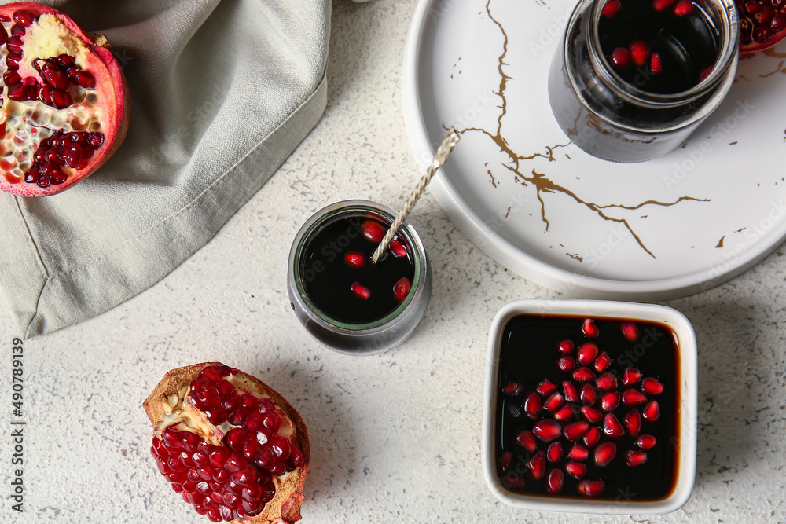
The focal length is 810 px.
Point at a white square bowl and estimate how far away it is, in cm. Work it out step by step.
Pixel: (681, 395)
Edge pixels: (505, 305), (687, 499)
Size in pixels = √((687 - 505)² + (499 - 305)²) = 266 px
Actual size ≈ 13.2 cm
Distance from the camera = focal length · actual size / size in pixels = 810 · 13.2 / 266 = 40.2 cm
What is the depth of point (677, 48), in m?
0.408
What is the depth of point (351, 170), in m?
0.458
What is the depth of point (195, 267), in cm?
45.6
